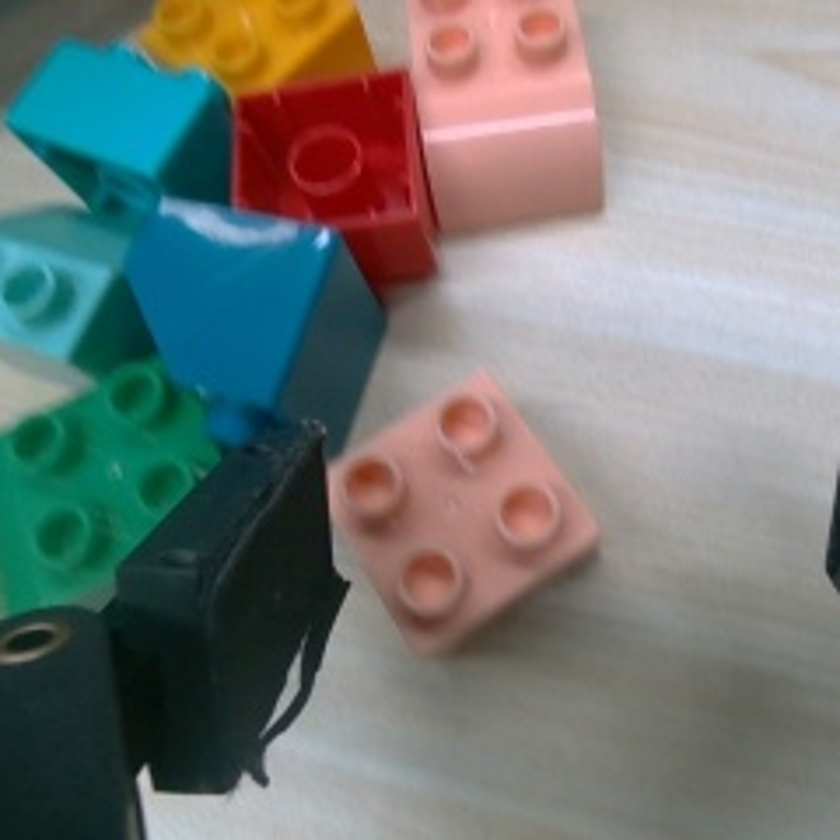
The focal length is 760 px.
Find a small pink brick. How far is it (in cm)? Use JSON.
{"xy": [463, 509], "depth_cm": 11.4}
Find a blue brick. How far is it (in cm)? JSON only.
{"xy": [246, 316], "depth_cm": 11.1}
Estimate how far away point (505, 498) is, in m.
0.112
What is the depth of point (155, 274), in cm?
11.4
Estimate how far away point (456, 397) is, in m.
0.118
